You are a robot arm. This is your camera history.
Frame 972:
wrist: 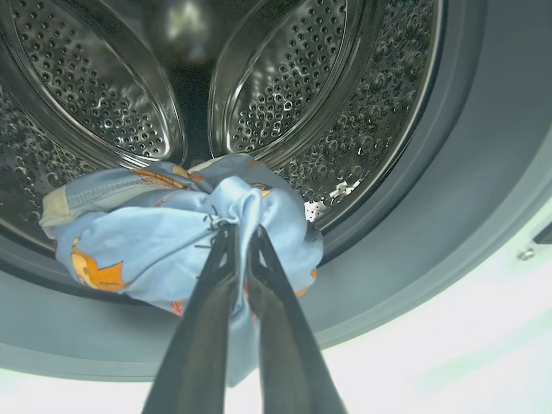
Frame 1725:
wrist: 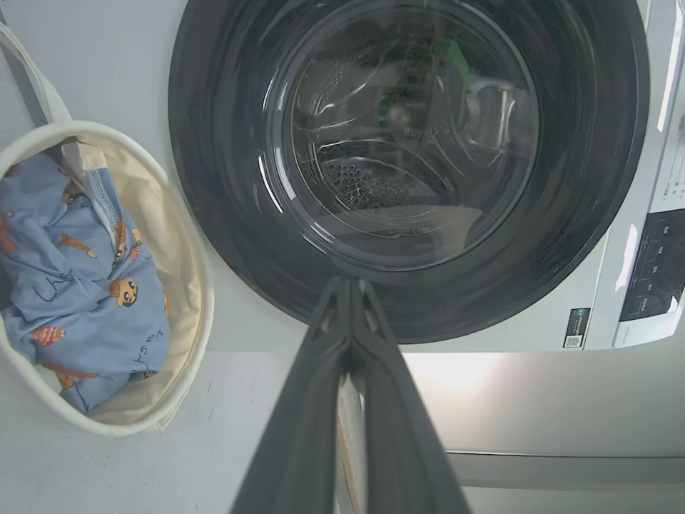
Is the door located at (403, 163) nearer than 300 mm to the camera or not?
No.

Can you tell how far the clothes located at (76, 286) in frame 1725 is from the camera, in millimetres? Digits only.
272

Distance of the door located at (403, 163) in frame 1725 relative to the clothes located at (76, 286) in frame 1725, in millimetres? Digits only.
350

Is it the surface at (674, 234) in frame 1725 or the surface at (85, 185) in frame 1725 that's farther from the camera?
surface at (674, 234) in frame 1725

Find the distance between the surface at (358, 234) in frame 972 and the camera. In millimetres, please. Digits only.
193

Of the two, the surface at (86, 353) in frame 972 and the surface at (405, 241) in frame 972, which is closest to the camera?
surface at (405, 241) in frame 972

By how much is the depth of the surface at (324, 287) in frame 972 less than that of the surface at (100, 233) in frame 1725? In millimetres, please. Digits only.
119

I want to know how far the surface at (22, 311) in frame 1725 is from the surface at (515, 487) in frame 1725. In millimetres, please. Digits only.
2274

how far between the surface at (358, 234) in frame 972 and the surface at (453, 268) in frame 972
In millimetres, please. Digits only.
55

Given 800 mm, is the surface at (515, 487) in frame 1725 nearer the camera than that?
No.

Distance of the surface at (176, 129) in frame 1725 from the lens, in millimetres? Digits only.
380

